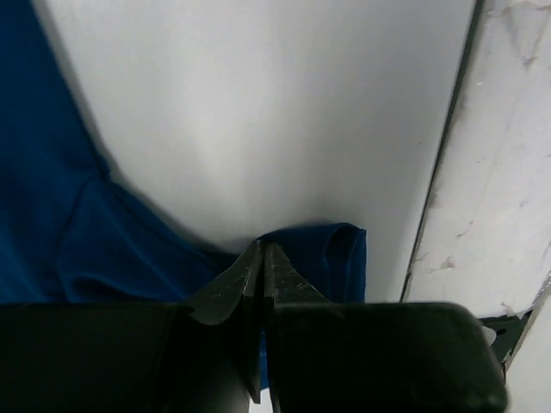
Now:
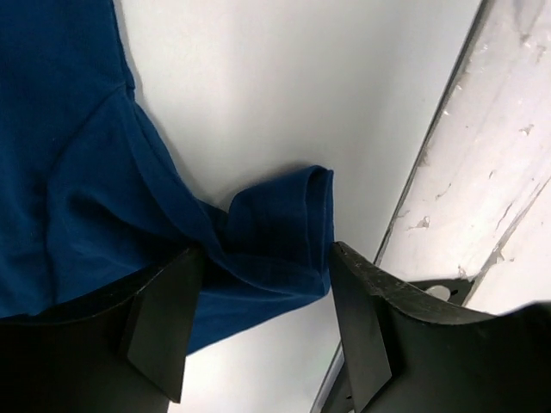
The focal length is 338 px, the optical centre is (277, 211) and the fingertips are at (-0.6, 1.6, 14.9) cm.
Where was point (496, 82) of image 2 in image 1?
[504, 111]
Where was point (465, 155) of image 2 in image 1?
[483, 190]
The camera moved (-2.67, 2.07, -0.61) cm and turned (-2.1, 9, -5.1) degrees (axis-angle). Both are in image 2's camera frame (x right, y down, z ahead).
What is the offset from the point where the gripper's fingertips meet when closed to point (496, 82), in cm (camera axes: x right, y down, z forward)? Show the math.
Match in image 1: (504, 111)
Lens distortion: small
Corrected for the turn = (504, 111) rotated by (2.1, -9, 5.1) degrees = (443, 124)
Shift in x = 443 - 496 = -53 px
Pixels from centre = 443 - 277 = 166 px
Depth = (focal length * move right - pixels from centre * move ahead) / shift = (338 * (-2.67) - 166 * (-0.61)) / (-53) = (-902.46 - (-101.26)) / (-53) = -801.2 / (-53) = 15.1 cm
Right of the camera ≈ 9.9 cm
Down from the camera ≈ -5.9 cm
Offset = (right, down, depth) - fingertips = (9.9, -5.9, 15.1) - (-0.6, 1.6, 14.9) = (10.5, -7.5, 0.2) cm
If I closed now, would that point be between the fingertips? no
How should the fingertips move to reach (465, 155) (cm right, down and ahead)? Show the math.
Match in image 1: (483, 190)
Lens distortion: small
Corrected for the turn = (483, 190) rotated by (2.1, -9, 5.1) degrees = (418, 194)
Shift in x = 418 - 465 = -47 px
Pixels from centre = 418 - 277 = 141 px
Depth = (focal length * move right - pixels from centre * move ahead) / shift = (338 * (-2.67) - 141 * (-0.61)) / (-47) = (-902.46 - (-86.01)) / (-47) = -816.45 / (-47) = 17.4 cm
Right of the camera = (x - centre x) * depth / focal length = (465 - 277) * 17.4 / 338 = 9.7 cm
Down from the camera = (y - centre y) * depth / focal length = (155 - 211) * 17.4 / 338 = -2.9 cm
Offset = (right, down, depth) - fingertips = (9.7, -2.9, 17.4) - (-0.6, 1.6, 14.9) = (10.3, -4.5, 2.5) cm
If I closed now, would that point be between the fingertips? no
